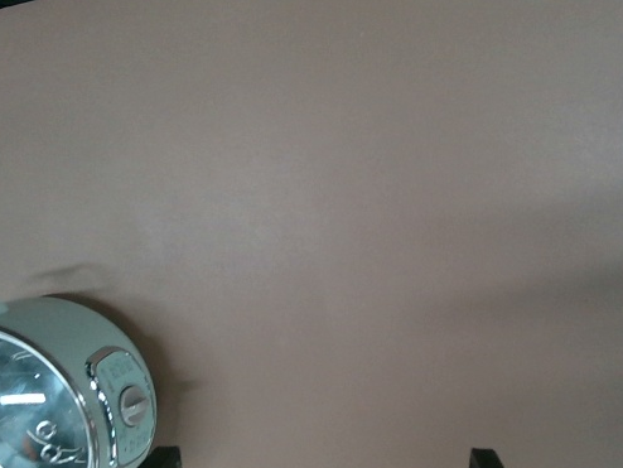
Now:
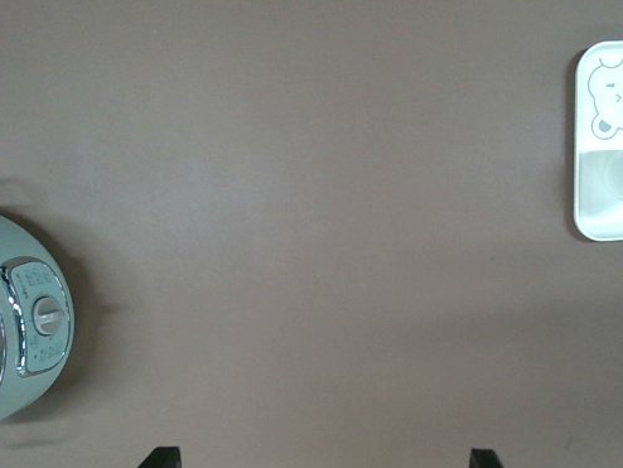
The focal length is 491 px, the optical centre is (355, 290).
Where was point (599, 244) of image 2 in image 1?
out of view
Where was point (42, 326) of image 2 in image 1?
[129, 418]
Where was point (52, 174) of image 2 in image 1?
[122, 255]
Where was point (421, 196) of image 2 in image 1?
[504, 241]
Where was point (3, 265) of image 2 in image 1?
[88, 361]
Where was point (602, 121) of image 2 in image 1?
out of view
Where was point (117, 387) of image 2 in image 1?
[202, 463]
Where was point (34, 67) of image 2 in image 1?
[98, 151]
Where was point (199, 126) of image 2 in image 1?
[265, 192]
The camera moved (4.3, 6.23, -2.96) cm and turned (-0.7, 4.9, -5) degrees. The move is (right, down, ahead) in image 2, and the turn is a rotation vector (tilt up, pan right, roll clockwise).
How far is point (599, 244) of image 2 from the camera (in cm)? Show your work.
Match in image 1: out of view, so can't triangulate
Depth ≈ 58.2 cm
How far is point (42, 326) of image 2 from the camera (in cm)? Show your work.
Match in image 1: (129, 418)
Lens distortion: small
With the camera's turn undone = (129, 418) rotated by (0.7, -4.9, 5) degrees = (66, 394)
Shift in y = 394 - 326 = 68 px
Pixels from centre = 394 - 290 = 104 px
Depth = (focal length × move down - pixels from centre × move ahead) / shift = (491 × 6.23 - 104 × (-2.96)) / 68 = (3058.93 - (-307.84)) / 68 = 3366.77 / 68 = 49.5 cm
